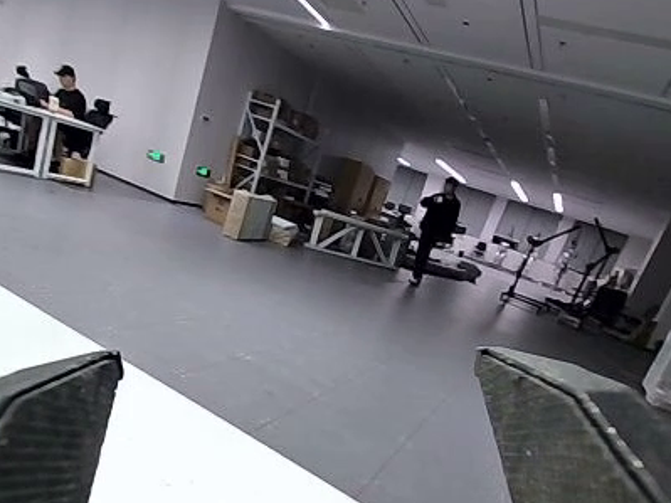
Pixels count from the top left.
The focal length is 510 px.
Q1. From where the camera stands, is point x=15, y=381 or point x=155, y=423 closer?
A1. It looks like point x=15, y=381 is nearer.

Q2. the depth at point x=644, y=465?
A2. Roughly 0.061 meters.

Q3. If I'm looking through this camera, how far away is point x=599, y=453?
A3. Close to 0.065 meters.

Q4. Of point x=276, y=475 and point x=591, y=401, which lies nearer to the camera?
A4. That's point x=591, y=401.

